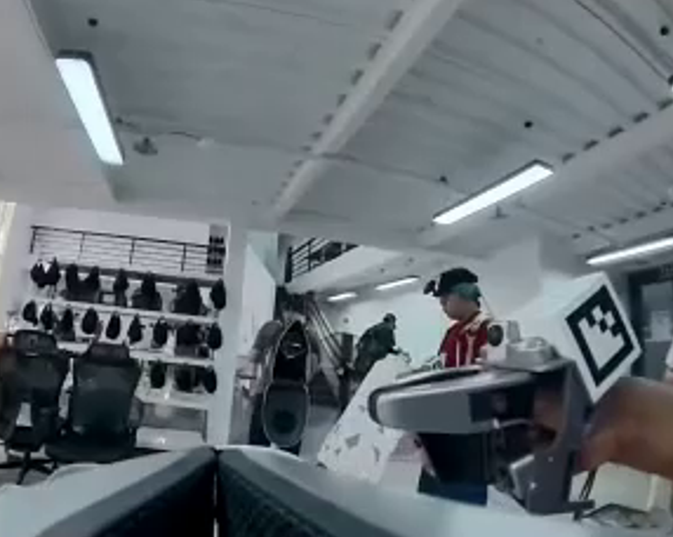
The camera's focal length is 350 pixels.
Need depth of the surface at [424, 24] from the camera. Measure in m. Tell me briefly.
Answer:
The estimated depth of the surface at [424, 24] from the camera is 1.591 m.
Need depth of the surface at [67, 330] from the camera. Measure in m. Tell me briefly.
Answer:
The estimated depth of the surface at [67, 330] from the camera is 2.627 m.
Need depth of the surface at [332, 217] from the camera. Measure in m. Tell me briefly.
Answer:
The estimated depth of the surface at [332, 217] from the camera is 4.594 m.
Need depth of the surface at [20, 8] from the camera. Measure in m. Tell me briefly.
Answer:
The estimated depth of the surface at [20, 8] from the camera is 0.994 m.
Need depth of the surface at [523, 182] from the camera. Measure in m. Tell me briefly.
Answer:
The estimated depth of the surface at [523, 182] from the camera is 2.614 m.
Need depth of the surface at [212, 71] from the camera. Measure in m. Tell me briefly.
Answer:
The estimated depth of the surface at [212, 71] from the camera is 2.043 m.
